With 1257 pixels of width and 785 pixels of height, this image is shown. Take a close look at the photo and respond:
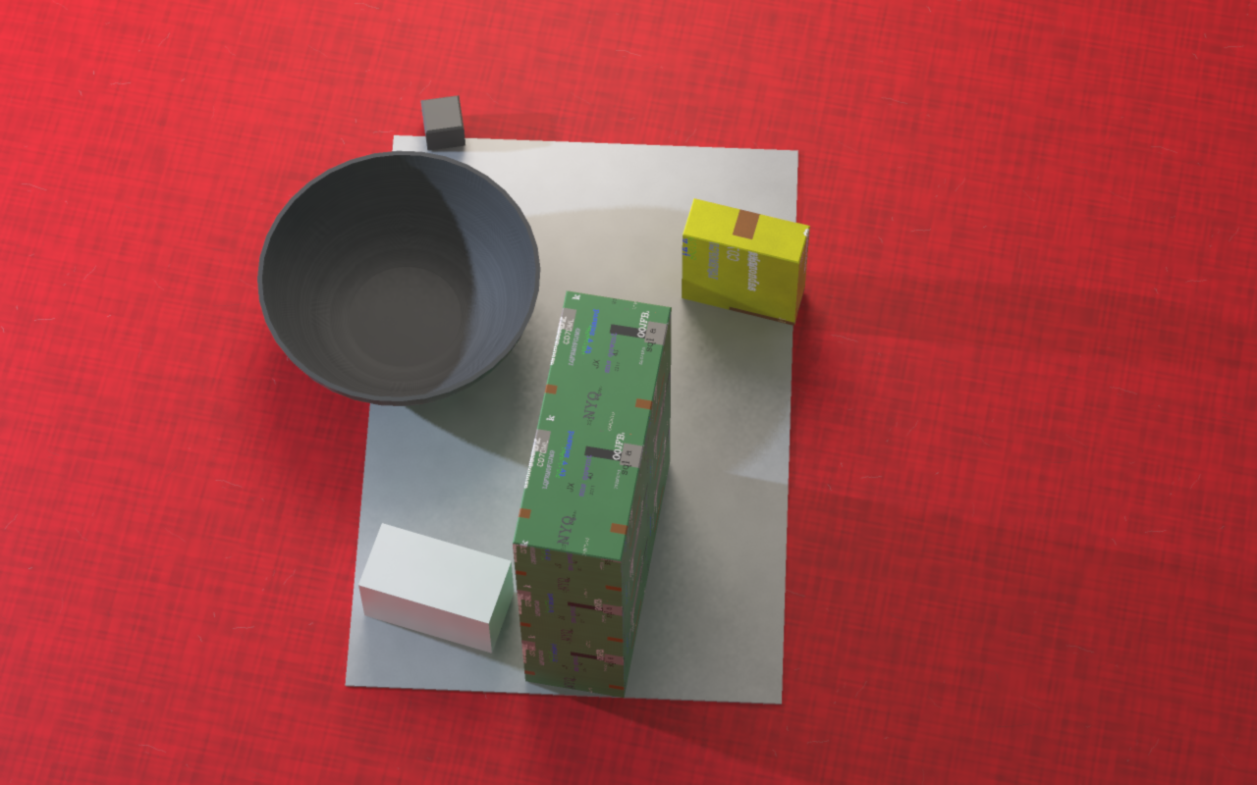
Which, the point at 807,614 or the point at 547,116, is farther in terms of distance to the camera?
the point at 547,116

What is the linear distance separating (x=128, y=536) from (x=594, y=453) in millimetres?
368

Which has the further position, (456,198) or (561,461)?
(456,198)

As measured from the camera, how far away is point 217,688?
2114mm

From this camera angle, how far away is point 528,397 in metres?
2.196

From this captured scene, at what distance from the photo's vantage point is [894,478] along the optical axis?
2.172m

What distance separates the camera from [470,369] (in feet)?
7.163

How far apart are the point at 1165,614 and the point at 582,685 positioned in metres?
0.361

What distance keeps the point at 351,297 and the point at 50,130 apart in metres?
0.241

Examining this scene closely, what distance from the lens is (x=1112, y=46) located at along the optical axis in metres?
2.308

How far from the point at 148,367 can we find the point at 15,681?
0.737 feet

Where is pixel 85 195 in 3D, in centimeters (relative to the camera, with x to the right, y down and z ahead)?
(-35.5, -12.9, 226.4)

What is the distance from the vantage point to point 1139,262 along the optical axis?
7.340 ft

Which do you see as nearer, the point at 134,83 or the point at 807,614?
the point at 807,614

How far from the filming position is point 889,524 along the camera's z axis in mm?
2158

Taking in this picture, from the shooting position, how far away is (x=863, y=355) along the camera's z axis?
220.9 centimetres

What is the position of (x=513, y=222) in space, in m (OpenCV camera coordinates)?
(-0.073, -0.108, 2.194)
